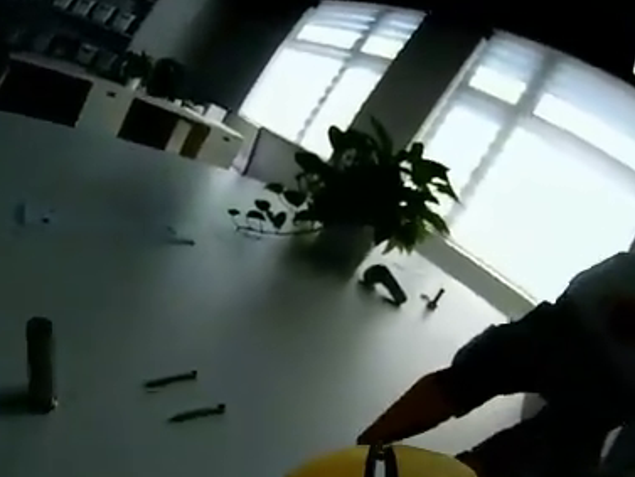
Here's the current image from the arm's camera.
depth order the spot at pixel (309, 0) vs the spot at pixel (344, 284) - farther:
The spot at pixel (309, 0).
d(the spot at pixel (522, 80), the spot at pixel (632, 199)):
1.20m.
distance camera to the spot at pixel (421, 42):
2.71m.
